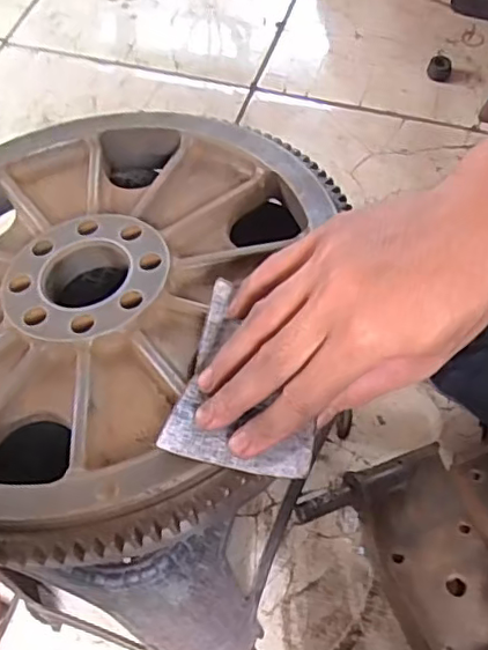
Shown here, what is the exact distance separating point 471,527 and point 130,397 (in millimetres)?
419

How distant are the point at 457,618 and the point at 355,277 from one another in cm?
42.8

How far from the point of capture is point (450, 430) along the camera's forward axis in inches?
26.42

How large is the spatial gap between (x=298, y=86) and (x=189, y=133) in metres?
0.588

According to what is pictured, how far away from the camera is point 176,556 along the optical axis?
344 mm

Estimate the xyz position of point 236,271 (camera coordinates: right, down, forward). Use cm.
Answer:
(-0.2, -3.0, 38.7)

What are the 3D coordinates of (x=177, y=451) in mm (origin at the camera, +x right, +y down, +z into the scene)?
(-29, 60, 301)

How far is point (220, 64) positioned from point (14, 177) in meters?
0.623

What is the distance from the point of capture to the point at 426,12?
1.050 metres

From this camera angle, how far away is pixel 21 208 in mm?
448

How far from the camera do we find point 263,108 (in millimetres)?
967

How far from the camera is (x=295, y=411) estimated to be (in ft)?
0.921

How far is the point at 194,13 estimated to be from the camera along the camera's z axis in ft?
3.513

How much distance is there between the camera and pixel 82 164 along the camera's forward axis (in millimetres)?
469

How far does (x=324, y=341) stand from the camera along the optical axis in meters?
0.271

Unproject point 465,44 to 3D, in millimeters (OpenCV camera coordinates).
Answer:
(342, -421, 1002)

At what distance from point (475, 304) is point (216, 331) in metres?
0.134
